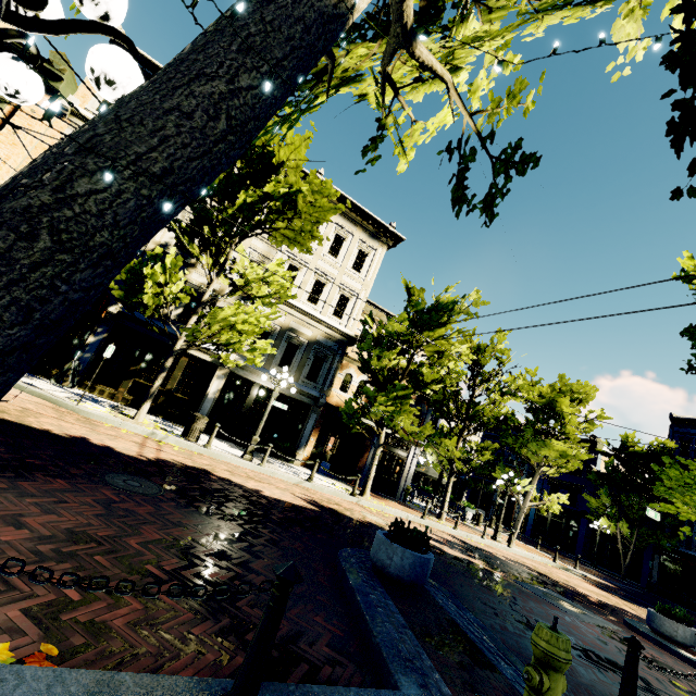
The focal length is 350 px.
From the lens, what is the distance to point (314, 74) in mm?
3961

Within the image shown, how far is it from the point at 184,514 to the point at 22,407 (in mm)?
5962

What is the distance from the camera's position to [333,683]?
2.93m

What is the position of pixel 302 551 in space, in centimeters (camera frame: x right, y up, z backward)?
(-75, -340, -580)

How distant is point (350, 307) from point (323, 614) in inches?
647

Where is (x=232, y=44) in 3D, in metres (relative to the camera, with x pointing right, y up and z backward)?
(-0.42, 1.10, -1.25)

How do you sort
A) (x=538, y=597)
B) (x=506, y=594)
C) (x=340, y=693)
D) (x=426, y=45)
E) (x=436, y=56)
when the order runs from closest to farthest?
(x=340, y=693) < (x=426, y=45) < (x=436, y=56) < (x=506, y=594) < (x=538, y=597)

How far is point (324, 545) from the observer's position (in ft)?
21.8

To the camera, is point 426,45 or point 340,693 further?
point 426,45

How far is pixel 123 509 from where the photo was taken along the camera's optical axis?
4742 mm

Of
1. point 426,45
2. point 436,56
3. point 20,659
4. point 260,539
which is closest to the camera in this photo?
point 20,659

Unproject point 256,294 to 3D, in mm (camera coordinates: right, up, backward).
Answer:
(-3414, 2000, -12930)

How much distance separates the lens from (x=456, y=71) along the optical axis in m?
4.20

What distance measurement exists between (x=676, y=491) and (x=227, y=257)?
13.9 meters

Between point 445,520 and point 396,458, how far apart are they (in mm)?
4133

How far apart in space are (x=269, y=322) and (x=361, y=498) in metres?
8.04

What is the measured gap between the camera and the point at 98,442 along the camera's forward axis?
773 centimetres

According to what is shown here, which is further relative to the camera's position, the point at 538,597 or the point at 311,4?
the point at 538,597

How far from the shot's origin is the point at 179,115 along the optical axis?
1.15 metres

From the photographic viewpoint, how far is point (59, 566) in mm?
3059

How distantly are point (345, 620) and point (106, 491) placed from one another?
151 inches

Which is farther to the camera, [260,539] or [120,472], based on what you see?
[120,472]

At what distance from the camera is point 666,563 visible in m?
27.1
